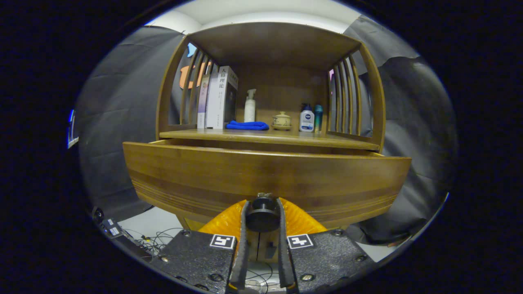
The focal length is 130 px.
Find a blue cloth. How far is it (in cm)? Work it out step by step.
Pixel: (260, 125)
Endpoints: (227, 124), (268, 126)
Size in the image = sqrt((268 - 227)**2 + (126 - 124)**2) = 41 px
True size ~ 14.0 cm
Depth = focal length * true size / size in the image = 130 * 14.0 / 41 = 44.4 cm
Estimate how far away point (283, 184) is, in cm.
13.5
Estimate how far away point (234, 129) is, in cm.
41.9
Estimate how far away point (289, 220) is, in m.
0.091
